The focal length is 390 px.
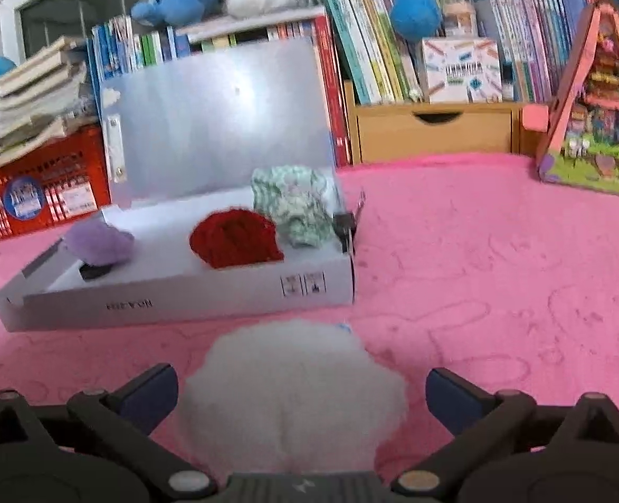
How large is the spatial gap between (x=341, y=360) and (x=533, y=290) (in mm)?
166

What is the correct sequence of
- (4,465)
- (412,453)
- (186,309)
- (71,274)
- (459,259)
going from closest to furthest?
(4,465) → (412,453) → (186,309) → (459,259) → (71,274)

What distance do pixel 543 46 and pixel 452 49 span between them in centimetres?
17.4

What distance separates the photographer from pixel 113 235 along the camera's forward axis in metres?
0.339

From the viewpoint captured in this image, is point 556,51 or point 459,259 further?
point 556,51

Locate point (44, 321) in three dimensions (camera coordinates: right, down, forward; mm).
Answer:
(-210, 52, 257)

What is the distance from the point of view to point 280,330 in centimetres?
15.7

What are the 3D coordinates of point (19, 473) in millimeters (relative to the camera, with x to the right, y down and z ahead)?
(-50, 37, 45)

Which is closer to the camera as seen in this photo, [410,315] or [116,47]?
[410,315]

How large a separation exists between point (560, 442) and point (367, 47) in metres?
0.600

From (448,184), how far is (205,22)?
0.418 metres

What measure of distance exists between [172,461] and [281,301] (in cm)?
18.4

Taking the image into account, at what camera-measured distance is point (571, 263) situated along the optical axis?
0.257 metres

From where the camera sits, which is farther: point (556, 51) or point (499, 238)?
point (556, 51)

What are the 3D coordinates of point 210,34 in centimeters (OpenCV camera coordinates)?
(-14.4, -32.1, 50.2)

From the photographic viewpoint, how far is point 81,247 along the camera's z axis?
0.325 meters

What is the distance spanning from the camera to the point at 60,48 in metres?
0.441

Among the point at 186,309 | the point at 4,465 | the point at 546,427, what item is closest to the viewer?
the point at 4,465

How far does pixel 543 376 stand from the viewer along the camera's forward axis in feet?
0.544

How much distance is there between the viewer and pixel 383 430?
12.6 centimetres

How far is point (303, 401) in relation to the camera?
13.2cm

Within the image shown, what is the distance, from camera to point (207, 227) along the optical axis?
0.304m

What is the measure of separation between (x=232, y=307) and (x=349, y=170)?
1.158 ft
